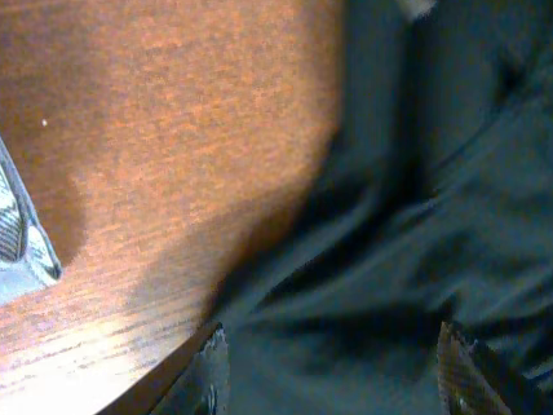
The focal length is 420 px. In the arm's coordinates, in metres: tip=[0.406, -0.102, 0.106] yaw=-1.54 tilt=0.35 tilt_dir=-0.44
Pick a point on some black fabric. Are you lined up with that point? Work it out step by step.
Black fabric: pixel (508, 215)
Where the gripper would land: (296, 230)
Gap right in the image ≈ 0.116 m
Gap up in the image ≈ 0.004 m
Image right, in the arm's axes = (cos(yaw), sin(yaw)) = (cos(-1.54), sin(-1.54)) = (0.031, -1.000)
Image up, in the arm's axes = (-sin(yaw), cos(yaw)) = (1.000, 0.031)
Move = gap right · image right + gap up · image up = 0.116 · (0.031, -1.000) + 0.004 · (1.000, 0.031) = (0.008, -0.116) m
Target = tip + move = (0.406, -0.102) + (0.008, -0.116) = (0.414, -0.218) m
Length of the move = √(0.008² + (-0.116)²) = 0.116 m
Lined up (within 0.02 m)? 0.116 ≥ 0.02, so no
